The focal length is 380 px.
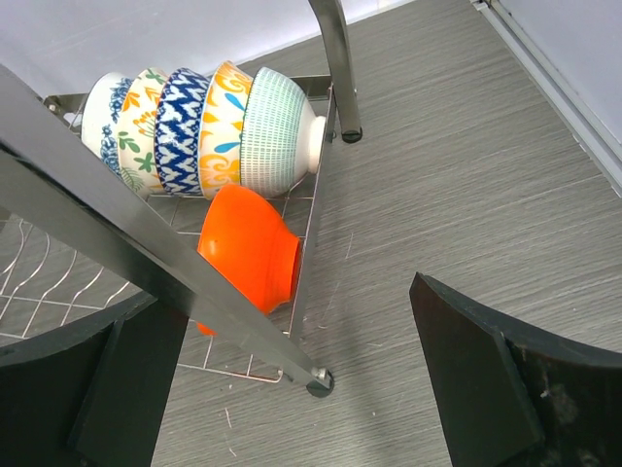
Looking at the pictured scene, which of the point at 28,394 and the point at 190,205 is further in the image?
the point at 190,205

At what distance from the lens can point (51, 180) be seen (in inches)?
2.37

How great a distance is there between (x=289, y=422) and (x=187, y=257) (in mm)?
251

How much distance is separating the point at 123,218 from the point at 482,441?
0.316 ft

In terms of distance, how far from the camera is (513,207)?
0.341 m

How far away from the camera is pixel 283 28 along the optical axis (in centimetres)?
52.0

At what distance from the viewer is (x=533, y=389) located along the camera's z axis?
70 millimetres

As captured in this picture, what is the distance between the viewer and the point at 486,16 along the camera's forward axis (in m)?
0.459

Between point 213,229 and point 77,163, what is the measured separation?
0.567 ft

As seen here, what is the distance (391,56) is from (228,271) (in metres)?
0.363

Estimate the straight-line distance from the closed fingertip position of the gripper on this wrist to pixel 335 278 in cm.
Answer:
20.5

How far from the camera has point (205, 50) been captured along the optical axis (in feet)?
1.718

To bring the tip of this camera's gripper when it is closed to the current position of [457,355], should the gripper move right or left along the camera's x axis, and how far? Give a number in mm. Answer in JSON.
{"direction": "right", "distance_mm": 44}

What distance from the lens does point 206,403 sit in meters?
0.329

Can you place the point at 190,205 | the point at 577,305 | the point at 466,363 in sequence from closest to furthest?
the point at 466,363 < the point at 577,305 < the point at 190,205

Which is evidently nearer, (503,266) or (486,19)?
(503,266)

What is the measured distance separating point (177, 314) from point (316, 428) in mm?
213

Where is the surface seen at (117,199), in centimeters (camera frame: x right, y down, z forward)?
(-3.7, -0.7, 7.5)

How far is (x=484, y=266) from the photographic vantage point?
12.79 inches

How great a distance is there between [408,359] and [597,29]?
37.7 centimetres

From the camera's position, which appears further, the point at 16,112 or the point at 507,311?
the point at 507,311

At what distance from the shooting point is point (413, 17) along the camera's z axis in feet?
1.588

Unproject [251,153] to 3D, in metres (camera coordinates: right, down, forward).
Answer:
(-0.042, -0.065, 0.292)

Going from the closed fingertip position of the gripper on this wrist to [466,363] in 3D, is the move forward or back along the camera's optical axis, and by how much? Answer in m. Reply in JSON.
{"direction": "back", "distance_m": 0.049}

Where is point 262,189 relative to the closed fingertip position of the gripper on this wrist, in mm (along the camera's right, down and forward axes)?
(-33, -58, 167)

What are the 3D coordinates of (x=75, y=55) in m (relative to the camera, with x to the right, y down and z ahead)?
(-0.301, -0.237, 0.493)

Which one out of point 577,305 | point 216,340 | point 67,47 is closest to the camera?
point 577,305
